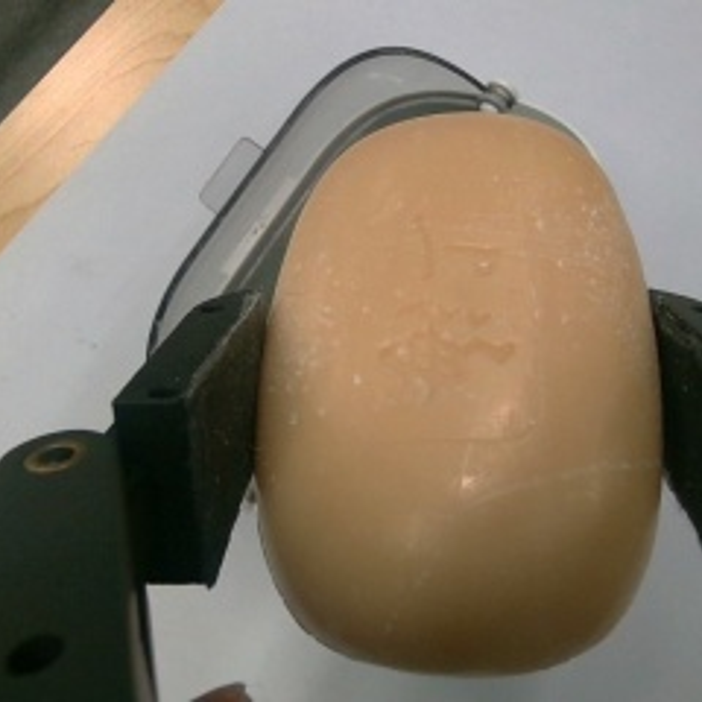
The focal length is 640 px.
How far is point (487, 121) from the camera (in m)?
0.108
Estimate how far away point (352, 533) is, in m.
0.081
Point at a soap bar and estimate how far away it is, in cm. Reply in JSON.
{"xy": [457, 463], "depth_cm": 7.9}
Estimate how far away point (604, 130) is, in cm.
21.9
